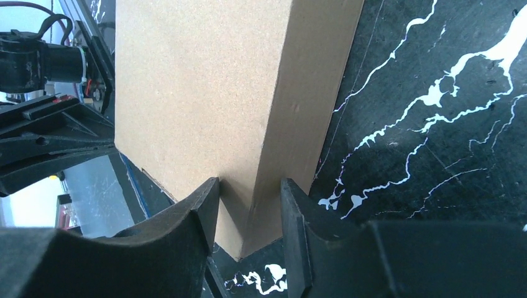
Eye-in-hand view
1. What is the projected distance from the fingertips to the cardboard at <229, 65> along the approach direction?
36 mm
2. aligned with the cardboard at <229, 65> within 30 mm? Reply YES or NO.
NO
